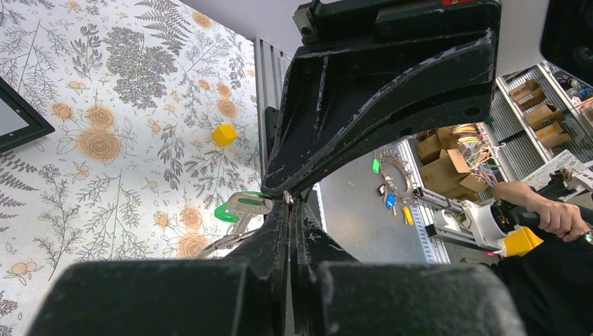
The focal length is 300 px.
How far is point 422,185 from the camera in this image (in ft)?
2.959

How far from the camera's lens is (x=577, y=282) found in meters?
0.794

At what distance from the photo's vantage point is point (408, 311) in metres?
0.030

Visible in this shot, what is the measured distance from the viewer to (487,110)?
0.484ft

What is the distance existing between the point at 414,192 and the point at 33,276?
80.1cm

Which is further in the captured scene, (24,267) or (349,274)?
(24,267)

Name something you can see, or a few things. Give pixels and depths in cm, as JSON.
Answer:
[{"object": "green-headed key", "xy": [241, 206], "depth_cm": 16.4}]

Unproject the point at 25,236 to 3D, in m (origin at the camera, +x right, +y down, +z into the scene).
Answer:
(-0.258, 0.062, 0.281)

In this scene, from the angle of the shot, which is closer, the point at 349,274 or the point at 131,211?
the point at 349,274

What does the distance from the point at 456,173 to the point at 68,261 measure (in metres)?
2.937

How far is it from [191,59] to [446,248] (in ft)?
2.588

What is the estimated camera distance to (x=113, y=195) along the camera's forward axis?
348 mm

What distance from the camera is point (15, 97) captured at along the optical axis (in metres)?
0.310

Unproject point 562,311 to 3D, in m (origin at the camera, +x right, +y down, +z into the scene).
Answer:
(0.706, 0.373, 0.795)

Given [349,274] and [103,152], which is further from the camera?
[103,152]

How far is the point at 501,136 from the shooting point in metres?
3.582

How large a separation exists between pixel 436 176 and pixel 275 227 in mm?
3068

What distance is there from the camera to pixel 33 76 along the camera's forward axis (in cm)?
35.1
